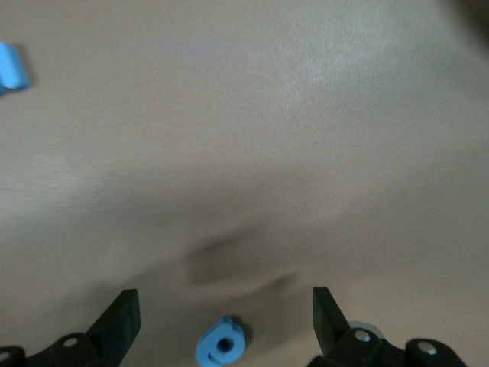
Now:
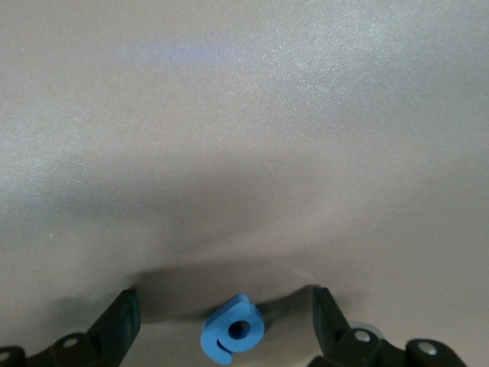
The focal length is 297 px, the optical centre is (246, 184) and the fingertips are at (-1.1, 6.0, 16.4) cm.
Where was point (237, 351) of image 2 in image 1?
[225, 362]
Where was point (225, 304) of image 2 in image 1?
[213, 324]
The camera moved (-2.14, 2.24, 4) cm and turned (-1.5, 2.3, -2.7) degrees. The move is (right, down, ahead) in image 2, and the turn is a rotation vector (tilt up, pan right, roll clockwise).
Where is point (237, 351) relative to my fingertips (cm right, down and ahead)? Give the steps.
Same point in image 1: (225, 362)
Lens distortion: small
Corrected for the turn = (225, 362) rotated by (1.5, -2.3, 2.7) degrees = (205, 351)
Parallax in x = 205 - 237 = -32 px
Pixels from centre = 205 - 246 = -41 px
Depth = (focal length · move right - pixels from centre · move ahead) / parallax = (297 · (-2.14) - (-41) · 4) / (-32) = (-635.58 - (-164)) / (-32) = -471.58 / (-32) = 14.7 cm
Right of the camera = (x - centre x) · depth / focal length = (237 - 246) · 14.7 / 297 = -0.4 cm
Down from the camera = (y - centre y) · depth / focal length = (351 - 184) · 14.7 / 297 = 8.3 cm
From the fingertips = (right, down, depth) - fingertips = (-0.4, 8.3, 14.7) - (-1.1, 6.0, 16.4) = (0.7, 2.3, -1.7) cm
Between the fingers? no
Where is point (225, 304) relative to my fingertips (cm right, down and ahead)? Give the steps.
Same point in image 1: (213, 324)
Lens distortion: small
Corrected for the turn = (213, 324) rotated by (1.5, -2.3, 2.7) degrees = (195, 313)
Parallax in x = 195 - 225 = -30 px
Pixels from centre = 195 - 246 = -51 px
Depth = (focal length · move right - pixels from centre · move ahead) / parallax = (297 · (-2.14) - (-51) · 4) / (-30) = (-635.58 - (-204)) / (-30) = -431.58 / (-30) = 14.4 cm
Right of the camera = (x - centre x) · depth / focal length = (225 - 246) · 14.4 / 297 = -1.0 cm
Down from the camera = (y - centre y) · depth / focal length = (304 - 184) · 14.4 / 297 = 5.8 cm
From the fingertips = (right, down, depth) - fingertips = (-1.0, 5.8, 14.4) - (-1.1, 6.0, 16.4) = (0.1, -0.2, -2.0) cm
Between the fingers? yes
